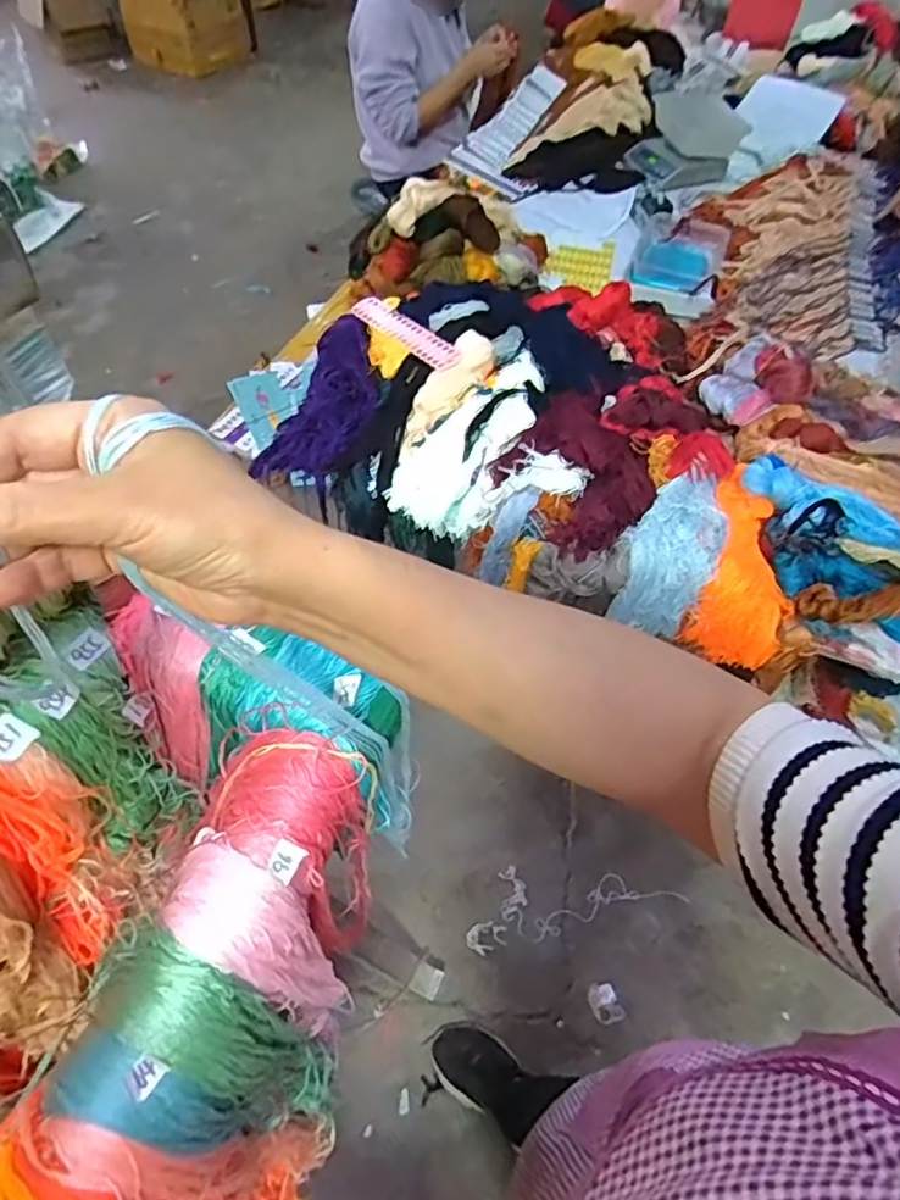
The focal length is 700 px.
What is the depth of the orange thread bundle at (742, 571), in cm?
106.4
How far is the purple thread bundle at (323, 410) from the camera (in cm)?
126.3
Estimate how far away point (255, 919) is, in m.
0.44
